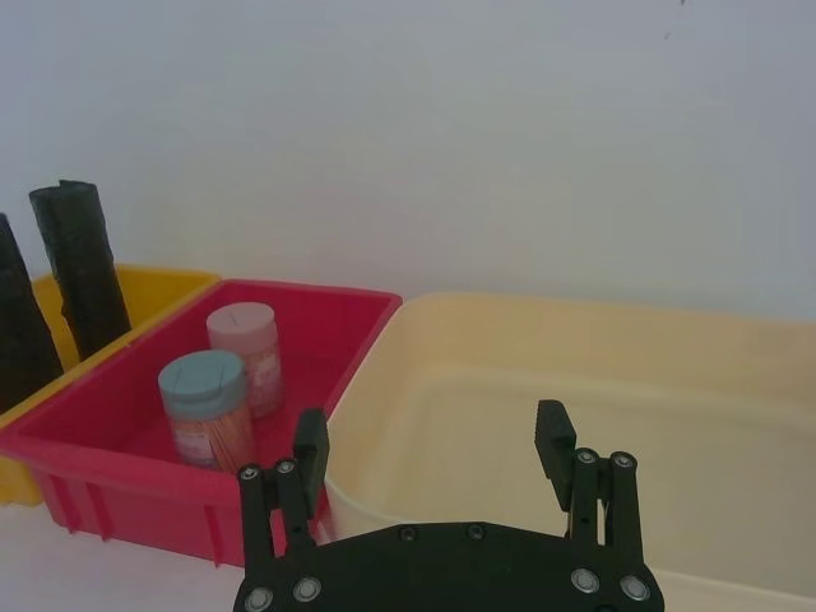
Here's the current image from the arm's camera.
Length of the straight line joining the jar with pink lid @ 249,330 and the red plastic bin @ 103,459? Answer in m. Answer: ~0.128 metres
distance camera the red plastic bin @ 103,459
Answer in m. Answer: ~0.261 metres
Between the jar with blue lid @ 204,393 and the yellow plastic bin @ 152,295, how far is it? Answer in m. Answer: ~0.262 metres
